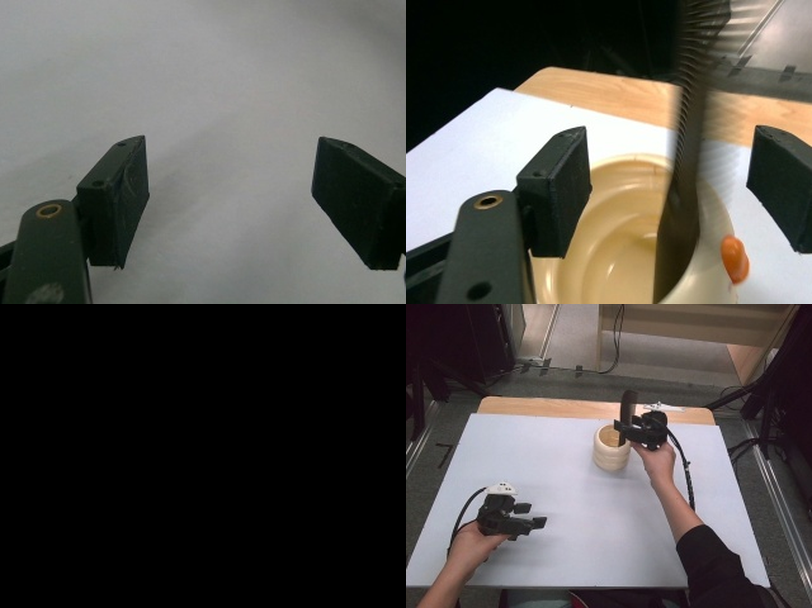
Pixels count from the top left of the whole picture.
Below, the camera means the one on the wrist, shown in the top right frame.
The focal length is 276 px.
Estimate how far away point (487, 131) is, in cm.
39.2
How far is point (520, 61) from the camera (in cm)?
109.3
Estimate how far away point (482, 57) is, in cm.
95.5
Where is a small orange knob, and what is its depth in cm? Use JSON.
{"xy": [734, 259], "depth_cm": 10.8}
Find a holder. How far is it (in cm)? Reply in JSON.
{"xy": [623, 252], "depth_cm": 20.0}
